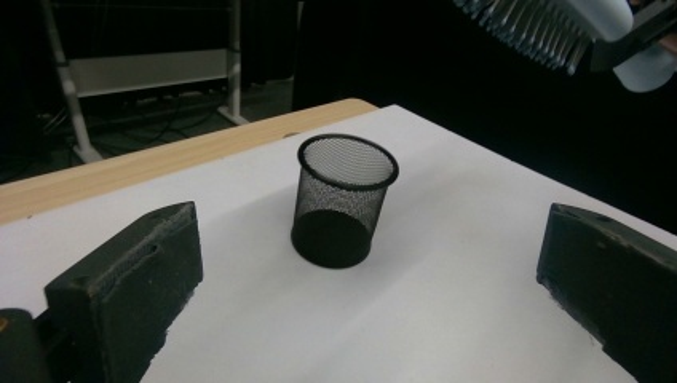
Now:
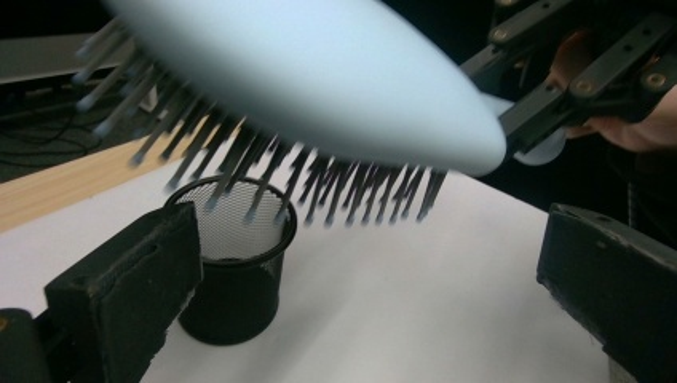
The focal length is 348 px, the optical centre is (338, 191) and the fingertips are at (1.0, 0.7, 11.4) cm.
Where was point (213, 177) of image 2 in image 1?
[328, 136]
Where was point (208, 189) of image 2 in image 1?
[322, 143]
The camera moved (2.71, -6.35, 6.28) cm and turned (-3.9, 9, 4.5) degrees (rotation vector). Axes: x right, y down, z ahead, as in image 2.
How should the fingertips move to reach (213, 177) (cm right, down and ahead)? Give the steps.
Same point in image 1: (328, 136)
Lens distortion: small
Without the rotation = (328, 136) rotated by (3.9, -9, -4.5) degrees = (267, 113)
Disparity in y = 113 − 177 = -64 px
Pixels from centre = 113 − 191 = -78 px
Depth = (focal length × move down − pixels from centre × move ahead) ÷ disparity = (348 × (-6.35) − (-78) × 6.28) ÷ (-64) = (-2209.8 − (-489.84)) ÷ (-64) = -1719.96 ÷ (-64) = 26.9 cm
Right of the camera = (x − centre x) × depth ÷ focal length = (213 − 338) × 26.9 ÷ 348 = -9.7 cm
Down from the camera = (y − centre y) × depth ÷ focal length = (177 − 191) × 26.9 ÷ 348 = -1.1 cm
From the fingertips = (right, down, depth) − fingertips = (-9.7, -1.1, 26.9) − (1.0, 0.7, 11.4) = (-10.7, -1.8, 15.5) cm
Between the fingers? no
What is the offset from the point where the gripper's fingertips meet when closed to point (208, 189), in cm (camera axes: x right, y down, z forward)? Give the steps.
Same point in image 1: (322, 143)
Lens distortion: small
Without the rotation = (322, 143) rotated by (3.9, -9, -4.5) degrees = (261, 121)
Disparity in y = 121 − 189 = -68 px
Pixels from centre = 121 − 191 = -70 px
Depth = (focal length × move down − pixels from centre × move ahead) ÷ disparity = (348 × (-6.35) − (-70) × 6.28) ÷ (-68) = (-2209.8 − (-439.6)) ÷ (-68) = -1770.2 ÷ (-68) = 26.0 cm
Right of the camera = (x − centre x) × depth ÷ focal length = (208 − 338) × 26.0 ÷ 348 = -9.7 cm
Down from the camera = (y − centre y) × depth ÷ focal length = (189 − 191) × 26.0 ÷ 348 = -0.1 cm
From the fingertips = (right, down, depth) − fingertips = (-9.7, -0.1, 26.0) − (1.0, 0.7, 11.4) = (-10.7, -0.8, 14.6) cm
Between the fingers? no
